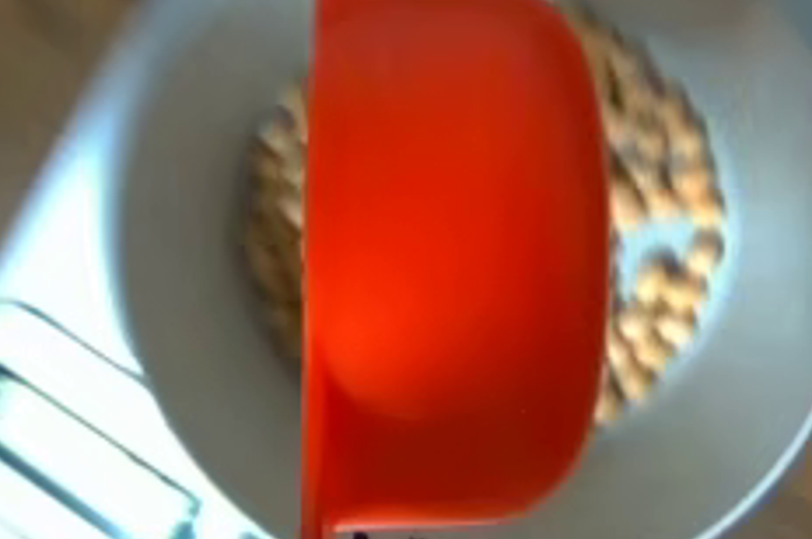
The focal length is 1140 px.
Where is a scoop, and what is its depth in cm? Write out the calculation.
Position in the image: (460, 229)
Edge pixels: (307, 291), (608, 297)
Span in pixels = sqrt((608 - 307)^2 + (297 - 291)^2) = 301 px
Physical span: about 2.9 cm
Distance from the camera = focal length * physical span / span in pixels = 1140 * 2.9 / 301 = 11.0 cm
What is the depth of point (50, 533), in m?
0.279
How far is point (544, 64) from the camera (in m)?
0.111
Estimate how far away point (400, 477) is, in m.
0.103
